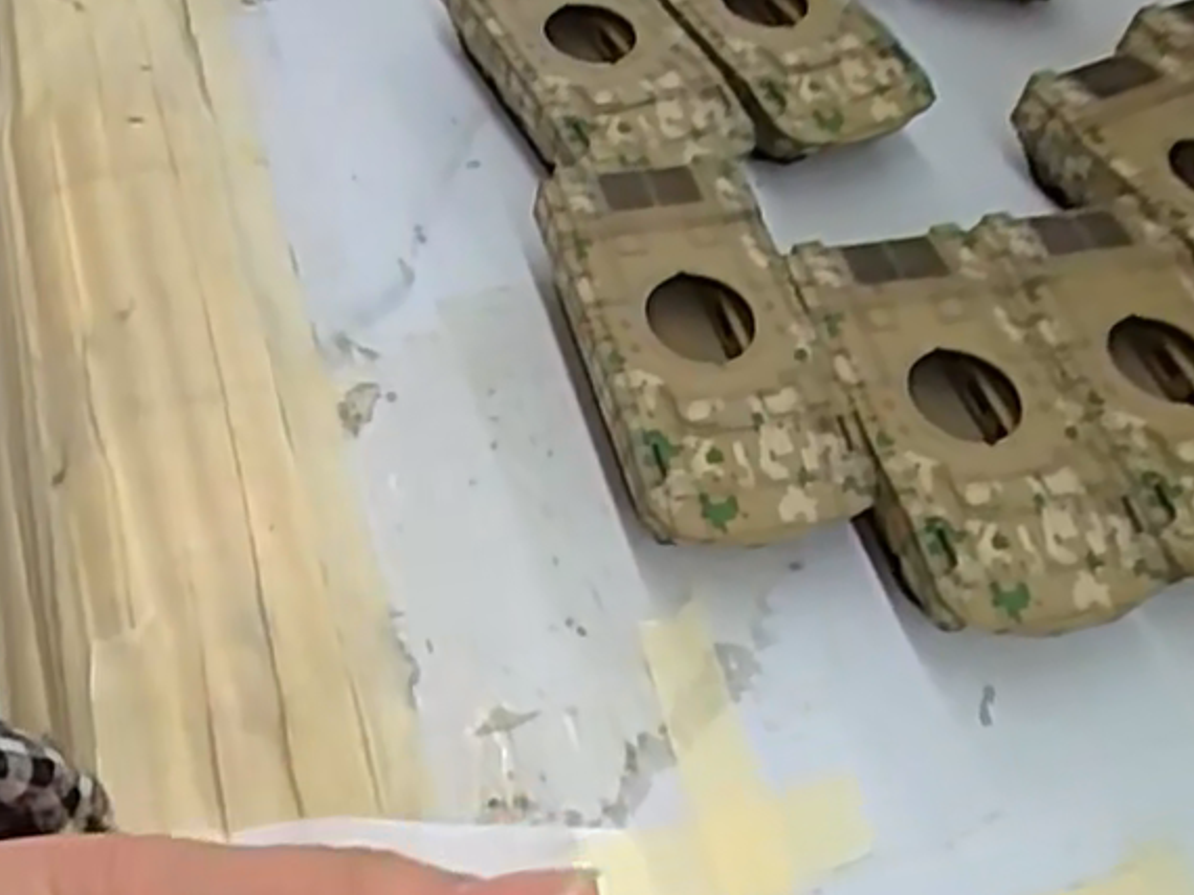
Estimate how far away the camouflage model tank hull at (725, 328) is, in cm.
29.6
